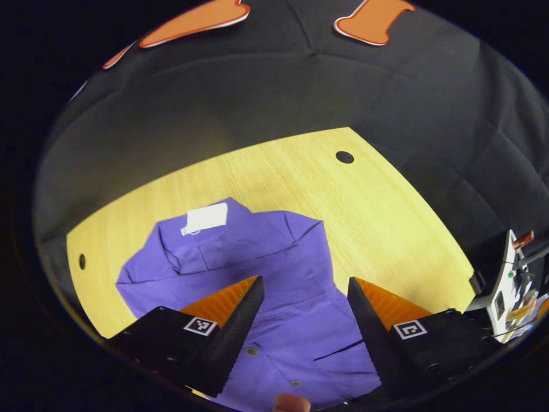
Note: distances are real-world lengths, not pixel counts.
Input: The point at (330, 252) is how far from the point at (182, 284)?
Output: 30.1 centimeters
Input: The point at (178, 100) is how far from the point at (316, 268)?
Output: 43.0 centimeters
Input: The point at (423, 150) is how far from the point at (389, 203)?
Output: 32.7 centimeters
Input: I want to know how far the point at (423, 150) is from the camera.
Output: 46.4 centimeters
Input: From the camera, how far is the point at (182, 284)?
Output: 28.9 centimeters
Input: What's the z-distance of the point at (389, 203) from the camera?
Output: 39.9 centimeters
